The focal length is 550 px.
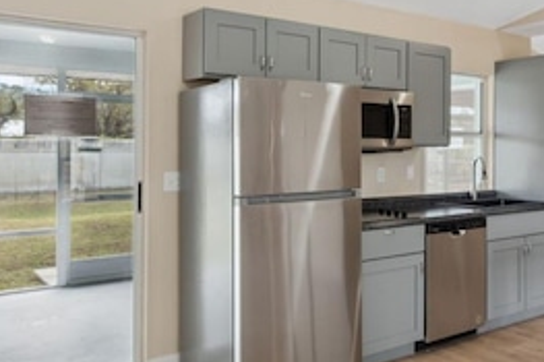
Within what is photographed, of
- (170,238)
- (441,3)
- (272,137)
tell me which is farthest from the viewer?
(441,3)

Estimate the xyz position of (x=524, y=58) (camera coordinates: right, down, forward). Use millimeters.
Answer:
(2238, -1079, 4622)

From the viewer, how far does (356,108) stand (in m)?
3.17

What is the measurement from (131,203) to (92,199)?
0.79 ft

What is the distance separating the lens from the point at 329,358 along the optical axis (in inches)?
123

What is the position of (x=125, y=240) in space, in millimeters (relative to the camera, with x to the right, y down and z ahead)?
(-885, 360, 3587)

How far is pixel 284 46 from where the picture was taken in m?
3.38

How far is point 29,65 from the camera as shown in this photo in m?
3.20

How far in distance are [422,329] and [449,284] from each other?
36 cm

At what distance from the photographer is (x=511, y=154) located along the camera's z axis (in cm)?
478

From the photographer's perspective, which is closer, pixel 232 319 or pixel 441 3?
pixel 232 319

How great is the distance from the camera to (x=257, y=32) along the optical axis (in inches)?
130

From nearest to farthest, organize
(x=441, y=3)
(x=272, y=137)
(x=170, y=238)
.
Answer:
(x=272, y=137), (x=170, y=238), (x=441, y=3)

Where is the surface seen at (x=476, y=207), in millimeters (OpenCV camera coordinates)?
(1678, 213, 4367)

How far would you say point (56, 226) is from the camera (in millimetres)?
3528

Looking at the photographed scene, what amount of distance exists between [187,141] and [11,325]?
5.02 feet

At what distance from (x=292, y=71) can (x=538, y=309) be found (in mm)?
2814

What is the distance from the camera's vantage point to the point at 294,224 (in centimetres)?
297

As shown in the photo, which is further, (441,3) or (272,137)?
(441,3)

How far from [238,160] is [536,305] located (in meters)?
2.93

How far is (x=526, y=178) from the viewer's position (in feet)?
15.4

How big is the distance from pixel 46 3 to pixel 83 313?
191cm

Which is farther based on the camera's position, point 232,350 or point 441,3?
point 441,3
